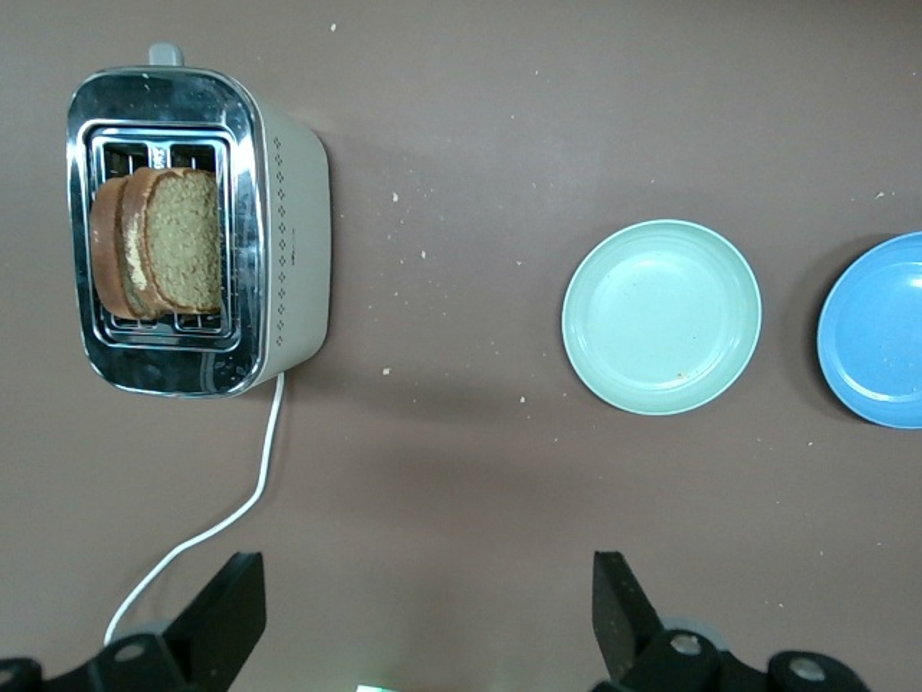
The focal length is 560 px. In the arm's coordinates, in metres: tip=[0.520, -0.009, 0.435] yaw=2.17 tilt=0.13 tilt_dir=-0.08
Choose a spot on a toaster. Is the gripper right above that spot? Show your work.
Toaster: at (164, 114)
Going straight down, the gripper lands at: (490, 331)
Gap right in the picture ≈ -0.228 m
Gap up in the picture ≈ 0.189 m
Picture right, in the arm's axes = (cos(yaw), sin(yaw)) = (cos(2.17), sin(2.17)) = (-0.564, 0.826)
Picture up, in the arm's axes = (-sin(yaw), cos(yaw)) = (-0.826, -0.564)
Move = gap right · picture right + gap up · picture up = -0.228 · (-0.564, 0.826) + 0.189 · (-0.826, -0.564) = (-0.028, -0.295) m
Goal = tip + move = (0.520, -0.009) + (-0.028, -0.295) = (0.492, -0.304) m
Length of the move = √((-0.028)² + (-0.295)²) = 0.296 m
Lined up (within 0.02 m)? 0.296 ≥ 0.02, so no
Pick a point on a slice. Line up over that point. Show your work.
Slice: at (170, 227)
Going straight down, the gripper lands at: (490, 331)
Gap right in the picture ≈ -0.220 m
Gap up in the picture ≈ 0.108 m
Picture right, in the arm's axes = (cos(yaw), sin(yaw)) = (cos(2.17), sin(2.17)) = (-0.564, 0.826)
Picture up, in the arm's axes = (-sin(yaw), cos(yaw)) = (-0.826, -0.564)
Move = gap right · picture right + gap up · picture up = -0.220 · (-0.564, 0.826) + 0.108 · (-0.826, -0.564) = (0.035, -0.243) m
Goal = tip + move = (0.520, -0.009) + (0.035, -0.243) = (0.555, -0.252) m
Length of the move = √(0.035² + (-0.243)²) = 0.246 m
Lined up before moving (within 0.02 m)? 0.246 ≥ 0.02, so no
